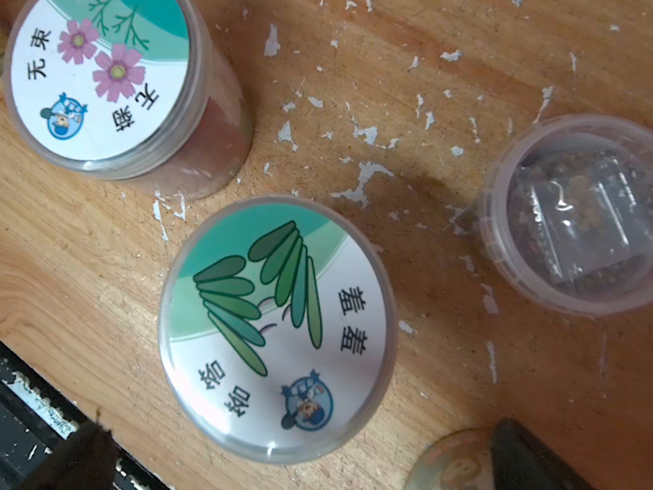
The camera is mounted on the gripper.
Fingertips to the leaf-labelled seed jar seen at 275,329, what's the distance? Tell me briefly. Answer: 1.8 inches.
